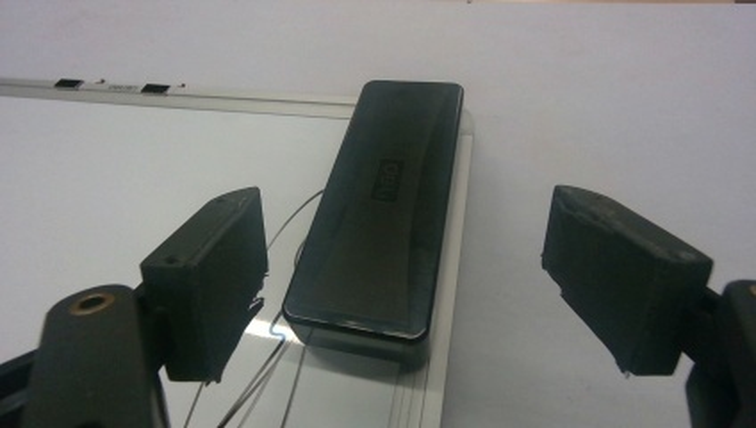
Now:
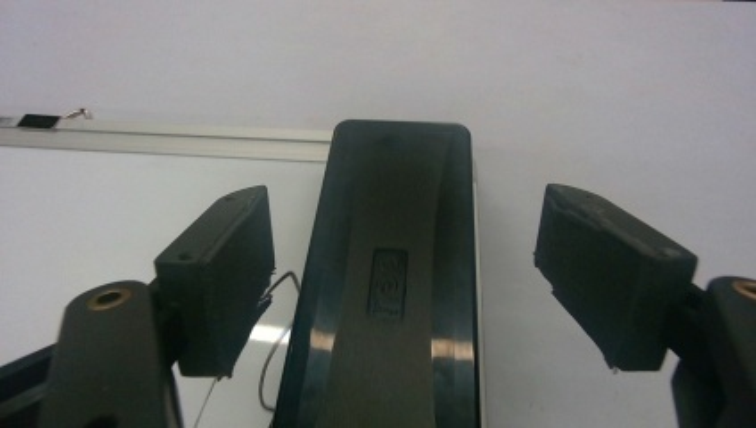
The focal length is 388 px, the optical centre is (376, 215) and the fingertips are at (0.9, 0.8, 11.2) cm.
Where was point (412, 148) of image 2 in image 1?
[413, 98]
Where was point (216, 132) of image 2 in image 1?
[272, 97]
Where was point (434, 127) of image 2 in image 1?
[436, 85]
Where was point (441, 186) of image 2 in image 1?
[432, 136]
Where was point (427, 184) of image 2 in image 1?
[420, 135]
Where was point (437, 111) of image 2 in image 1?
[445, 78]
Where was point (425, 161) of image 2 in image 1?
[422, 111]
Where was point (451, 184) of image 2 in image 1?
[441, 136]
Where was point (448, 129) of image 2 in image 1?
[446, 86]
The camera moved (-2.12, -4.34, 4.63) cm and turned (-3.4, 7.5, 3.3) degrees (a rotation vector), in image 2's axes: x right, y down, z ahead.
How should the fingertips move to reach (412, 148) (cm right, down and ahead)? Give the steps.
Match in image 1: (413, 98)
Lens distortion: small
Without the rotation = (413, 98) rotated by (3.4, -7.5, -3.3) degrees = (355, 72)
Parallax in y = 72 - 148 = -76 px
Pixels from centre = 72 - 215 = -143 px
Depth = (focal length · move down - pixels from centre · move ahead) / parallax = (388 · (-4.34) - (-143) · 4.63) / (-76) = (-1683.92 - (-662.09)) / (-76) = -1021.83 / (-76) = 13.4 cm
Right of the camera = (x - centre x) · depth / focal length = (412 - 376) · 13.4 / 388 = 1.2 cm
Down from the camera = (y - centre y) · depth / focal length = (148 - 215) · 13.4 / 388 = -2.3 cm
Offset = (right, down, depth) - fingertips = (1.2, -2.3, 13.4) - (0.9, 0.8, 11.2) = (0.3, -3.1, 2.2) cm
Between the fingers? no
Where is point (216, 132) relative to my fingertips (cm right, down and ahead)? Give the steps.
Match in image 1: (272, 97)
Lens distortion: small
Without the rotation = (272, 97) rotated by (3.4, -7.5, -3.3) degrees = (205, 73)
Parallax in y = 73 - 132 = -59 px
Pixels from centre = 73 - 215 = -142 px
Depth = (focal length · move down - pixels from centre · move ahead) / parallax = (388 · (-4.34) - (-142) · 4.63) / (-59) = (-1683.92 - (-657.46)) / (-59) = -1026.46 / (-59) = 17.4 cm
Right of the camera = (x - centre x) · depth / focal length = (216 - 376) · 17.4 / 388 = -7.2 cm
Down from the camera = (y - centre y) · depth / focal length = (132 - 215) · 17.4 / 388 = -3.7 cm
Offset = (right, down, depth) - fingertips = (-7.2, -3.7, 17.4) - (0.9, 0.8, 11.2) = (-8.1, -4.5, 6.2) cm
Between the fingers? no
